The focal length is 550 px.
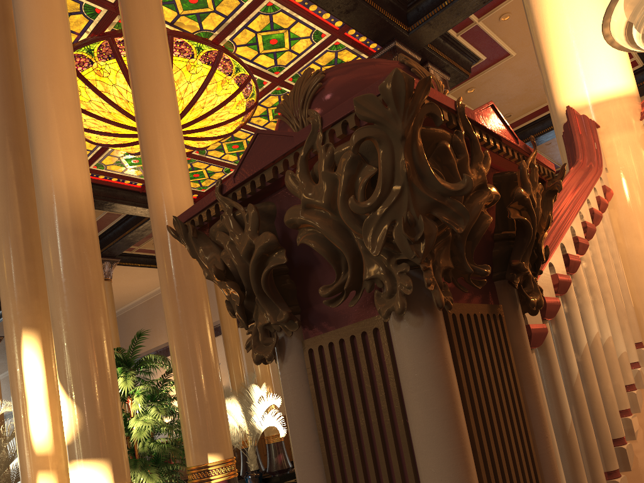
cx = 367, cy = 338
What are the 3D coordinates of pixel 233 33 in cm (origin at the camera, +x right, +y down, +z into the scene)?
(-177, -398, 711)

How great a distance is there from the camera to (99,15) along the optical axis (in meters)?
6.39

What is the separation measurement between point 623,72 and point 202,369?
323 centimetres

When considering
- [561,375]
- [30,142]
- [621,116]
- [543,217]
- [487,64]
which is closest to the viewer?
[543,217]

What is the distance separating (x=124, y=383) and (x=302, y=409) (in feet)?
13.1

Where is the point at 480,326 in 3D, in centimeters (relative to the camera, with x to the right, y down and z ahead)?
(17, -2, 79)

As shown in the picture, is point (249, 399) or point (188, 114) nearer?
point (188, 114)

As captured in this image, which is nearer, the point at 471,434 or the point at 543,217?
the point at 471,434

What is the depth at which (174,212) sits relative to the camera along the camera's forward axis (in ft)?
14.0

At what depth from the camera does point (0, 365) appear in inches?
982

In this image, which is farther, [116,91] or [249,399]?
[249,399]

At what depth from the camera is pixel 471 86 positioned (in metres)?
9.59

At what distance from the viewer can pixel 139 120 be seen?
4.38 metres

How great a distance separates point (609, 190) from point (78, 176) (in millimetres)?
3351

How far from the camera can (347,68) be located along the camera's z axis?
2.58 ft

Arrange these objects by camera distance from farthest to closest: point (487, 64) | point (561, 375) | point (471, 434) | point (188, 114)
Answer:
point (487, 64) > point (188, 114) > point (561, 375) > point (471, 434)

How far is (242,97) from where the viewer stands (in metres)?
8.11

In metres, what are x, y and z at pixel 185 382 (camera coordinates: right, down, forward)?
(-1.34, 0.32, 4.09)

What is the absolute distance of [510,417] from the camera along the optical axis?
80 centimetres

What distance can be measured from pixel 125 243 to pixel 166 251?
9475 mm

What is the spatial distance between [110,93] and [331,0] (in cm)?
310

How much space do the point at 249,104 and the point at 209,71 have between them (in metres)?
1.14

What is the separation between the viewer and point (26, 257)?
4.13m
